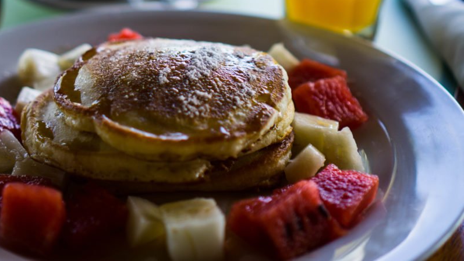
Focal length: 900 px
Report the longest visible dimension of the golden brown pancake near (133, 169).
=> ~4.7 inches
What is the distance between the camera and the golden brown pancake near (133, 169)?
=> ~16.0 inches
